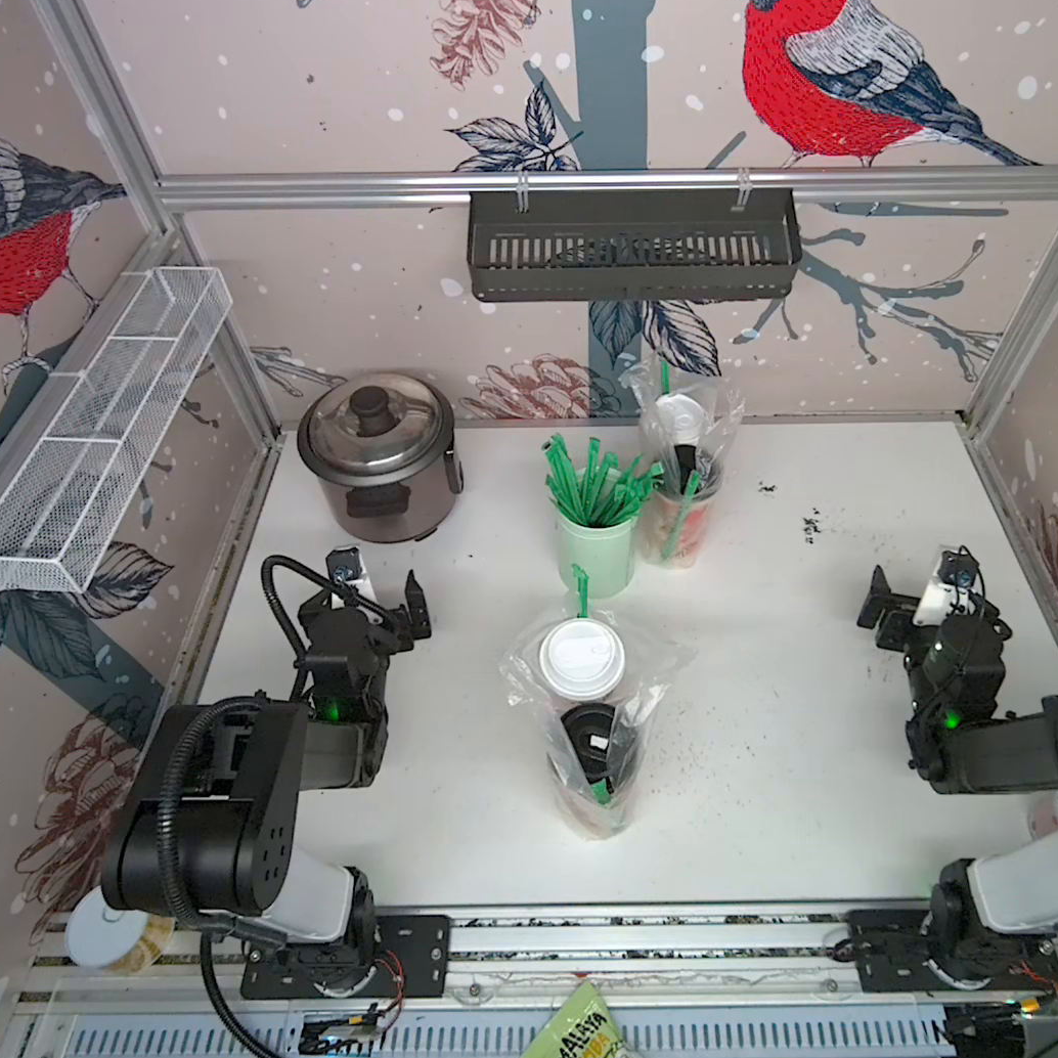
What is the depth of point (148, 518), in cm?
97.5
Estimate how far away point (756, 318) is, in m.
1.144
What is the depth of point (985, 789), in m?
0.653
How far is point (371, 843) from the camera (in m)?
0.827
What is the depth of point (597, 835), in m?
0.809
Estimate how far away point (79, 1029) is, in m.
0.721
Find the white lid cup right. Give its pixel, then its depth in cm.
(685, 414), 99.6 cm
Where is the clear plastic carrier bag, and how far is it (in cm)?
(689, 417), 99.2 cm
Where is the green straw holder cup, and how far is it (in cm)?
(606, 553), 96.4 cm
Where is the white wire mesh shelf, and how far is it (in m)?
(162, 317), 0.931 m
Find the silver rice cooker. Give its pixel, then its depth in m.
(385, 458), 0.938 m
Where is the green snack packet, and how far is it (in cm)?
(579, 1048), 69.5 cm
